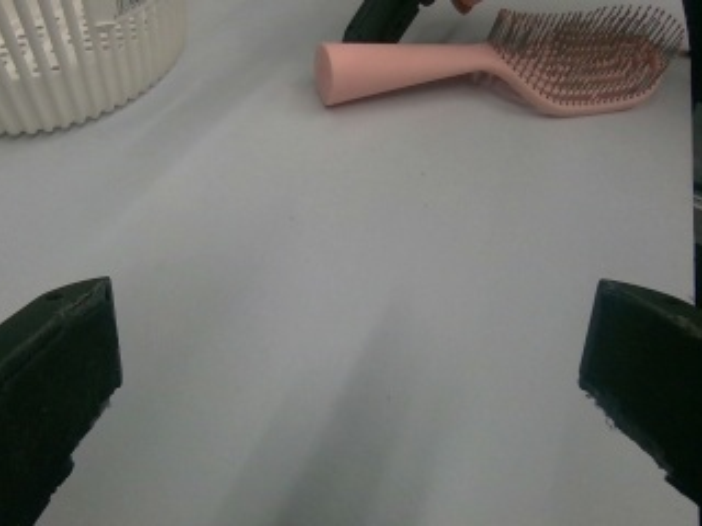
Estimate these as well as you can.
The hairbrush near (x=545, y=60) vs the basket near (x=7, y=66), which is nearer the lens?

the basket

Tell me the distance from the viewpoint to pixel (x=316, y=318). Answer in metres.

0.178 m

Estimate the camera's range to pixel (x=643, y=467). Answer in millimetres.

167 mm

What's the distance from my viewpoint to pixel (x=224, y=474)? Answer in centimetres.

14.0 cm

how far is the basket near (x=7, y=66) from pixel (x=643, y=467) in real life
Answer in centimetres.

27.6 cm

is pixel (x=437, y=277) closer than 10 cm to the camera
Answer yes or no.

no

